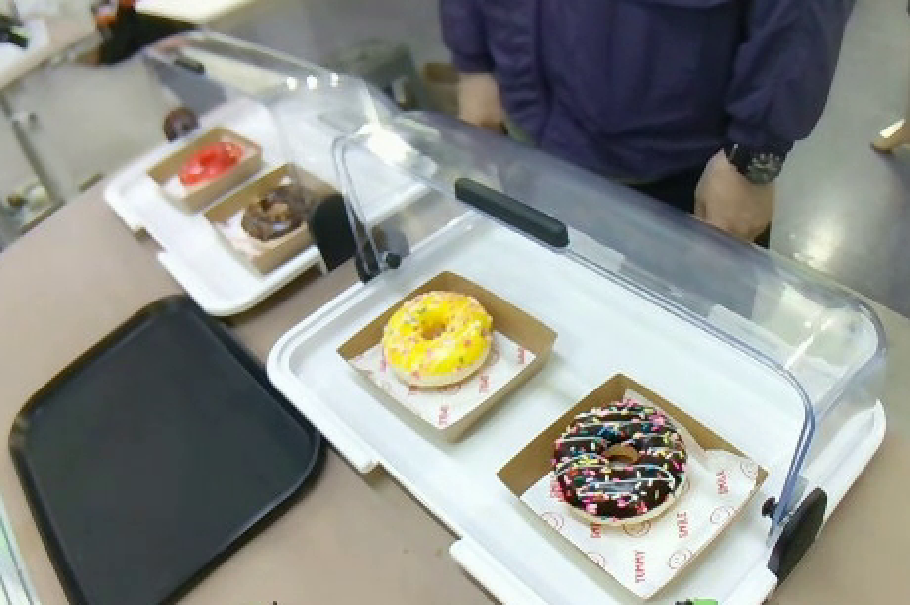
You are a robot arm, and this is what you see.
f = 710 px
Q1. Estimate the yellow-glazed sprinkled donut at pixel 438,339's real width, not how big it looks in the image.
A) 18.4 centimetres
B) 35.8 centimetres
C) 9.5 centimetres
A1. C) 9.5 centimetres

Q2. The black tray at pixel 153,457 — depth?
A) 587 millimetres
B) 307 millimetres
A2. A) 587 millimetres

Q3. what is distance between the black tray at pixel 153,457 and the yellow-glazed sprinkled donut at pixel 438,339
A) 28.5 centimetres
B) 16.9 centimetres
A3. A) 28.5 centimetres

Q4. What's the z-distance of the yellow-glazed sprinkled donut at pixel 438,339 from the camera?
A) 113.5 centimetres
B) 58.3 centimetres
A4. B) 58.3 centimetres

